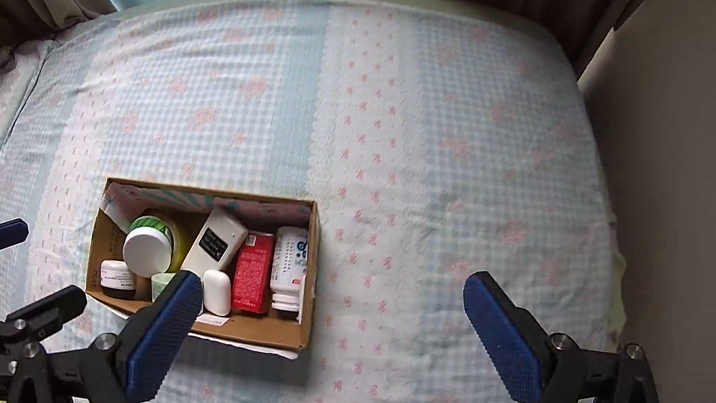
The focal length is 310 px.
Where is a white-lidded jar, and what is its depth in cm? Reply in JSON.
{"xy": [289, 266], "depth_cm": 36.0}
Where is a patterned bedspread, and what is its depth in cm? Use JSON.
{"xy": [438, 138], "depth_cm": 45.8}
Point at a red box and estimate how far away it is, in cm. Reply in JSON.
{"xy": [253, 271], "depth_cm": 36.6}
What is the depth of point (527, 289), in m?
0.380
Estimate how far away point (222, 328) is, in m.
0.304
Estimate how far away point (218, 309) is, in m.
0.343
